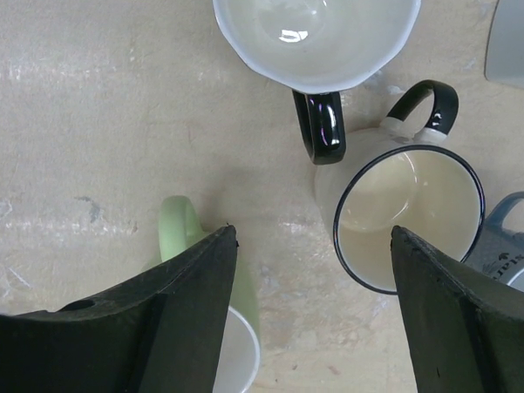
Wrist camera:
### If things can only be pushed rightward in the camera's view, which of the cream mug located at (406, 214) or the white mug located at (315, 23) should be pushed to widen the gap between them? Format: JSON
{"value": "the cream mug"}

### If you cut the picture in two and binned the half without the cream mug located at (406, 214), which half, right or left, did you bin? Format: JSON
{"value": "left"}

